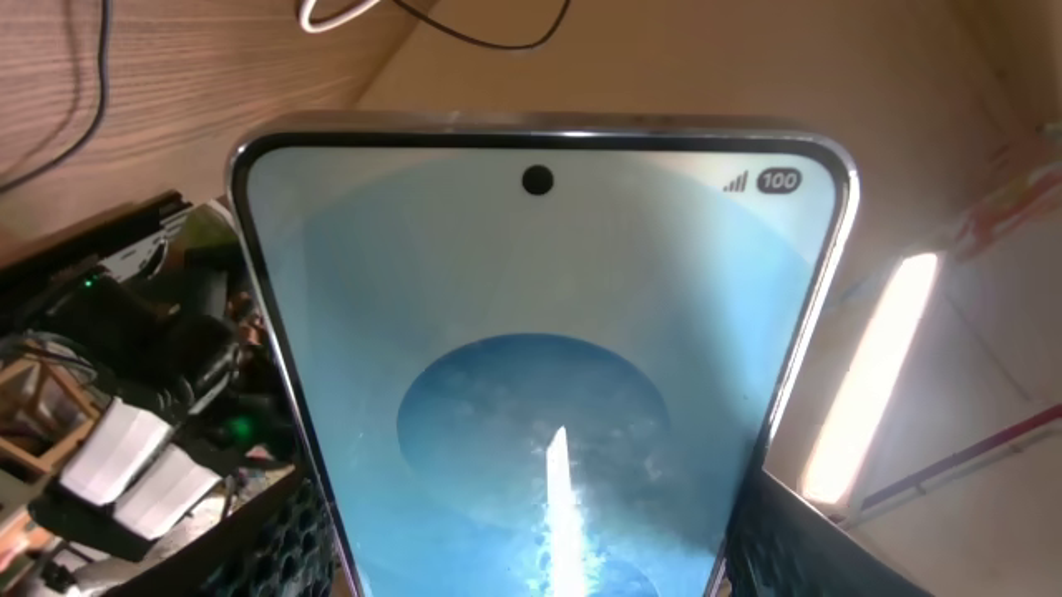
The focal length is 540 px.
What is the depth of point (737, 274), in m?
0.064
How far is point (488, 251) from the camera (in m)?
0.064
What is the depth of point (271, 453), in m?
0.462
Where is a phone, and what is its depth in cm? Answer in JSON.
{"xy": [543, 276], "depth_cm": 6.6}
